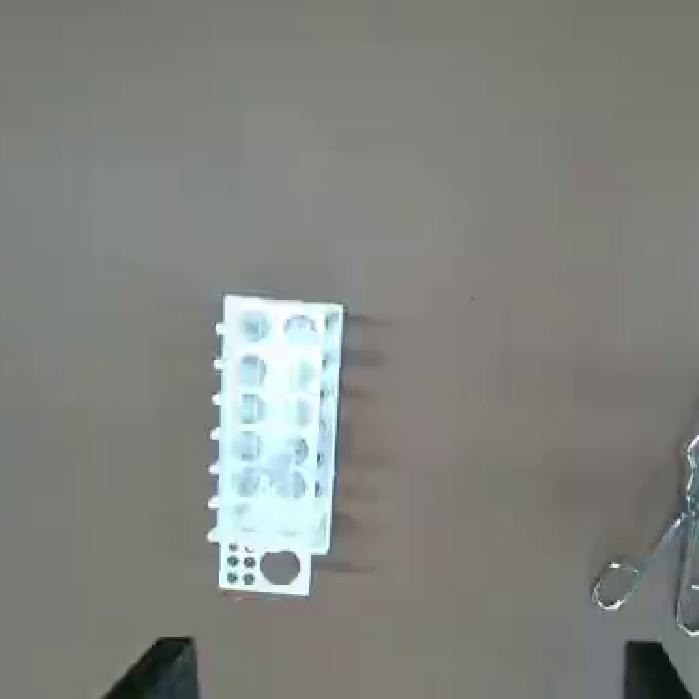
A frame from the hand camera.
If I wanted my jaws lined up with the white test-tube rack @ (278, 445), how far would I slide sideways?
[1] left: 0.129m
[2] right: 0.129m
[1]

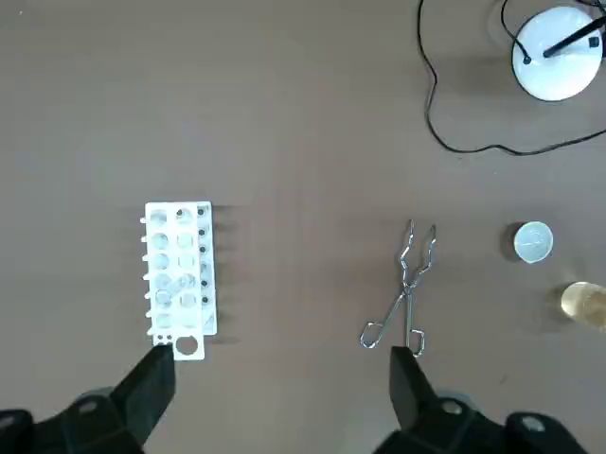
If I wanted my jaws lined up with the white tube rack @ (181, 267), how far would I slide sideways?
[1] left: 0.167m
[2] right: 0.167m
[1]

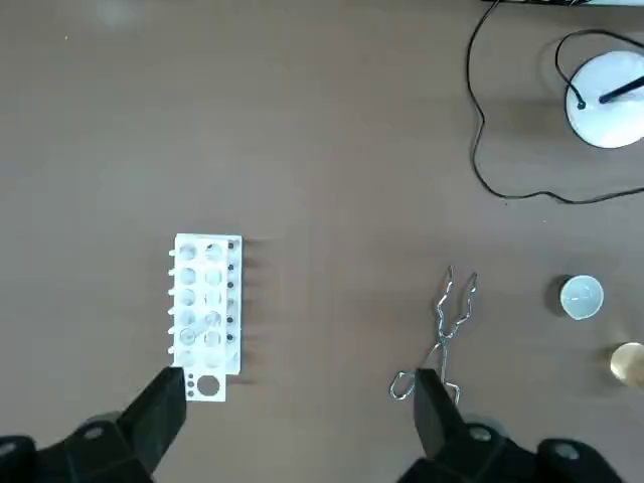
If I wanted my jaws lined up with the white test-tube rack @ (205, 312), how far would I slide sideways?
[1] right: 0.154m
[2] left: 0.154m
[2]

